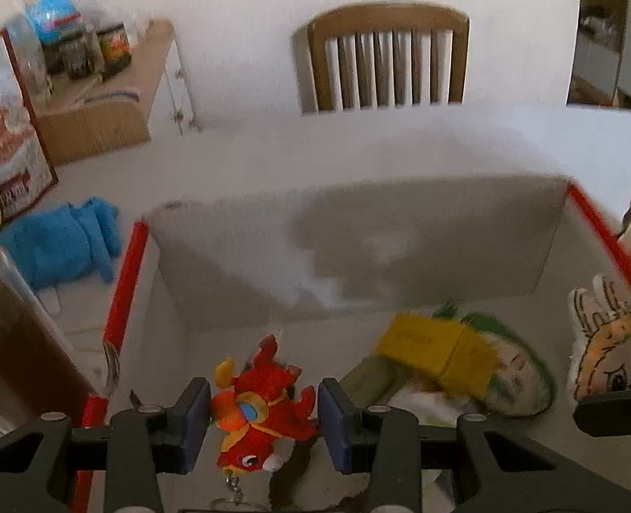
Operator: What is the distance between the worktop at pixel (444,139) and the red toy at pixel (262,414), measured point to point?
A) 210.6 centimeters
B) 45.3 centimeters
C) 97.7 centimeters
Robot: B
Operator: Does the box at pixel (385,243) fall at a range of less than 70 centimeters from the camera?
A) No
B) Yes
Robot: B
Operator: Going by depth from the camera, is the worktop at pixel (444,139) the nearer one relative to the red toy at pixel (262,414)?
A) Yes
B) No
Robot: B
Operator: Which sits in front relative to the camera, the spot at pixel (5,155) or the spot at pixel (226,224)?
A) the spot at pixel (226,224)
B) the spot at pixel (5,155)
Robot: A
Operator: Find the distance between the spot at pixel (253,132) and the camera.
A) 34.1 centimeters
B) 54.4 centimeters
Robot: B
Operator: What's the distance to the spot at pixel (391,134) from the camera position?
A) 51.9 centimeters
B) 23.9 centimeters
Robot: A
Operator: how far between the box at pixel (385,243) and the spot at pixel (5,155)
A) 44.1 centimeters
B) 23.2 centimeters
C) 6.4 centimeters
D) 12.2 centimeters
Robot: A
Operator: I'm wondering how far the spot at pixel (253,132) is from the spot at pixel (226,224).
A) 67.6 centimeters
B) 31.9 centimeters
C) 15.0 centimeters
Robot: B
